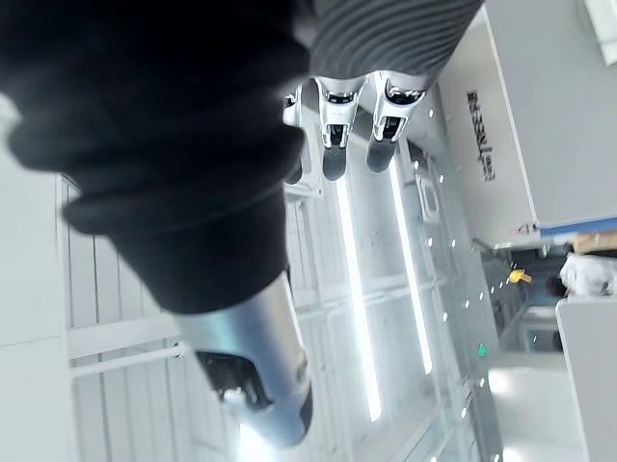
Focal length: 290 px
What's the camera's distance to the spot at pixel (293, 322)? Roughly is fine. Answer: 7 centimeters.
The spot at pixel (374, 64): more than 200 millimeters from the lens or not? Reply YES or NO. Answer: NO.
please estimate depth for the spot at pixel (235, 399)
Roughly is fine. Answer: 7 centimeters.
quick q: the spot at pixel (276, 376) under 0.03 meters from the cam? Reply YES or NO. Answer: NO.
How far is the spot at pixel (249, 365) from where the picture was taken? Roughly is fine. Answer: 6 centimeters.
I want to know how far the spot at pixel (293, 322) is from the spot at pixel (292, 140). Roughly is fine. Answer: 4 centimeters.
